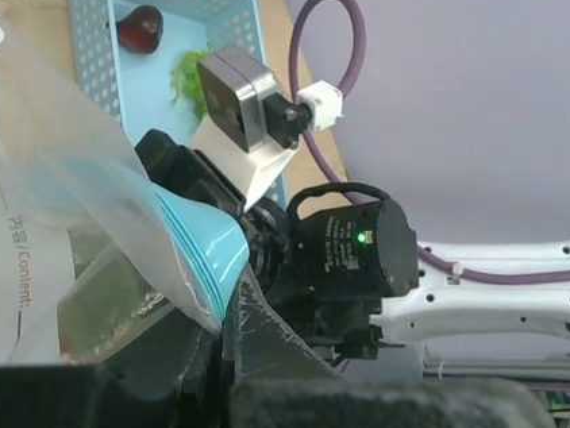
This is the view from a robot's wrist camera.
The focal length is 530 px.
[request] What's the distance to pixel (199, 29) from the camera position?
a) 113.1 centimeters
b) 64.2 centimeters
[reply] b
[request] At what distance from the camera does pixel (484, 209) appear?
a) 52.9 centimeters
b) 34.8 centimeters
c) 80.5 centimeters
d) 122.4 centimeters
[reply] c
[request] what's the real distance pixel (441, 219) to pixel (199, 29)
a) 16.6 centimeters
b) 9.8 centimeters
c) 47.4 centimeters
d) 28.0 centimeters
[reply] c
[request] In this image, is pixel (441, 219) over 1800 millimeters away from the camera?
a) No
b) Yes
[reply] a
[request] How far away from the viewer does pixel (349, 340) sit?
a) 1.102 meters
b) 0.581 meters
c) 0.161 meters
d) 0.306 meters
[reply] b
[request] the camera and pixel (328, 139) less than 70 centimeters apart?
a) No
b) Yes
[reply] a
